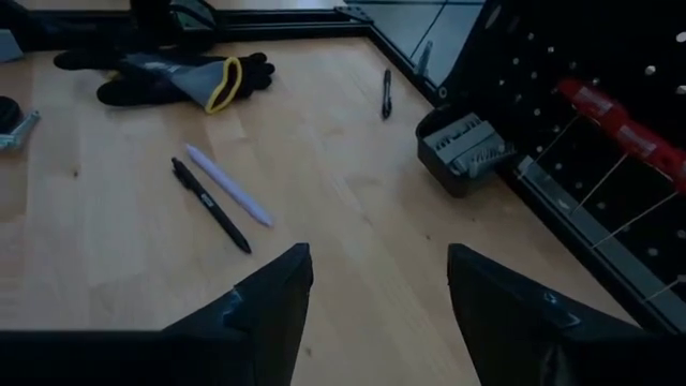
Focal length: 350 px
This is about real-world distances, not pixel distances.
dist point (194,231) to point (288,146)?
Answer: 15.5 centimetres.
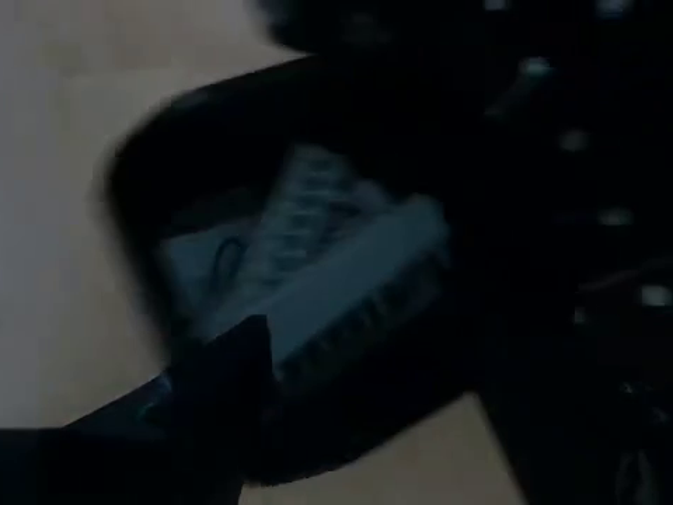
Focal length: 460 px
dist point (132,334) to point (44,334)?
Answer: 2.9 centimetres.
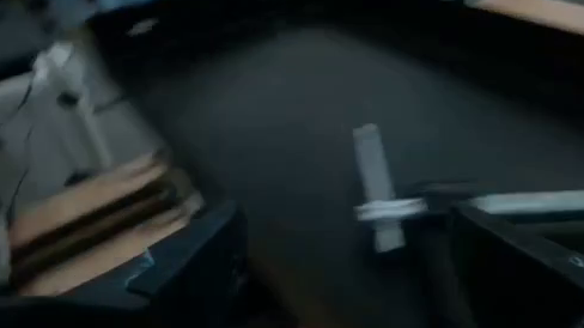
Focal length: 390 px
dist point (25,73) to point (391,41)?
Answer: 84.5 centimetres.
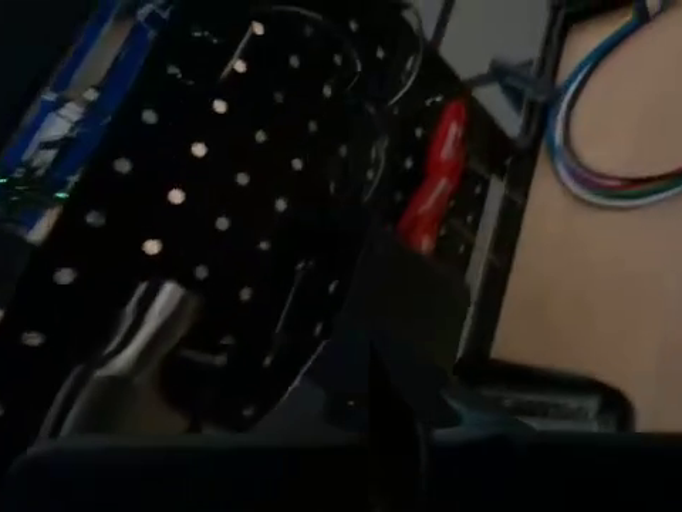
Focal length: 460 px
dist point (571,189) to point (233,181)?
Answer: 32.8 centimetres.
